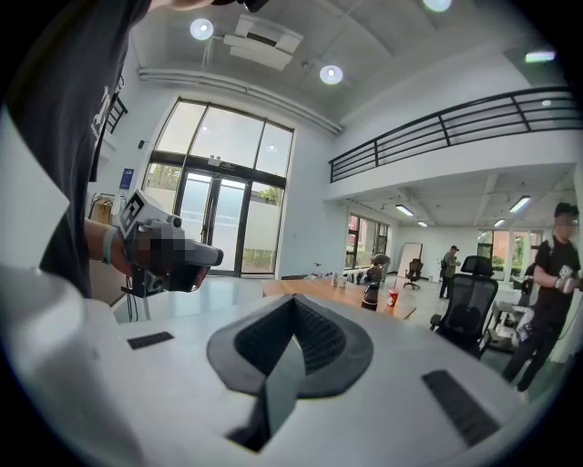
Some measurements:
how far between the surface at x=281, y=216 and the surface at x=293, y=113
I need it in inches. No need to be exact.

120 in

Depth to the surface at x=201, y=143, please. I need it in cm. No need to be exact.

276 cm

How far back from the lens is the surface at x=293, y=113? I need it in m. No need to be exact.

3.30 m

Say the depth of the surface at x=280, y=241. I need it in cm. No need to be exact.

362 cm

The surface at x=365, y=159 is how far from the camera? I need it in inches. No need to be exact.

117 in

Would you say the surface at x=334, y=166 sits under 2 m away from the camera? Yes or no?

No

